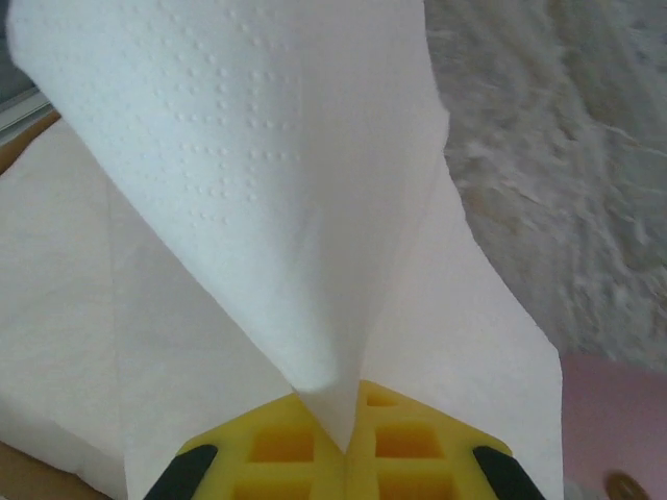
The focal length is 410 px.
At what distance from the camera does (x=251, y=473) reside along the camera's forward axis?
0.06 metres

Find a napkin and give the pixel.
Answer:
(261,209)

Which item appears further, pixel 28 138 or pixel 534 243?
pixel 534 243

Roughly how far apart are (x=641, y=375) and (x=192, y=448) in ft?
1.14

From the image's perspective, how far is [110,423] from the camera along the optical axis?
0.23 metres

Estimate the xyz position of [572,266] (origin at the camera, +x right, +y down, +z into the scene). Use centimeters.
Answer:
(21.3, 1.4, 37.0)

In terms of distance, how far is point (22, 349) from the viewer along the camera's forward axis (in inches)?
8.48

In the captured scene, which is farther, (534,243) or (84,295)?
(534,243)

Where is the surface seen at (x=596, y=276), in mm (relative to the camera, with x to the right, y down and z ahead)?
(241, 24, 379)

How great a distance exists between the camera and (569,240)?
370mm

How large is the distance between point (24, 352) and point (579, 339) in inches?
16.45

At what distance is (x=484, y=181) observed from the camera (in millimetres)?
343

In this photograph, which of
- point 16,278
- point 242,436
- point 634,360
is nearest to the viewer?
point 242,436

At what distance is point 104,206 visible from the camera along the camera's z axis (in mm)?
231

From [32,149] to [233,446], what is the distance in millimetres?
234

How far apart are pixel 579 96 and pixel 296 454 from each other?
1.408ft

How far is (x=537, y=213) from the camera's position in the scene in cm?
35.9

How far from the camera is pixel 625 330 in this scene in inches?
15.29
